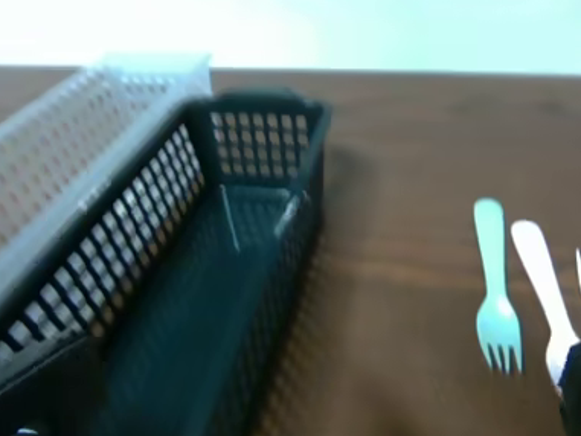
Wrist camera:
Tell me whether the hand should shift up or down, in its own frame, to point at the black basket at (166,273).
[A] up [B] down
B
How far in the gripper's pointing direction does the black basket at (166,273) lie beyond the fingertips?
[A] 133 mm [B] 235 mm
B
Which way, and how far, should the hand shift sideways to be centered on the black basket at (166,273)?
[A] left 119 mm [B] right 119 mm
A
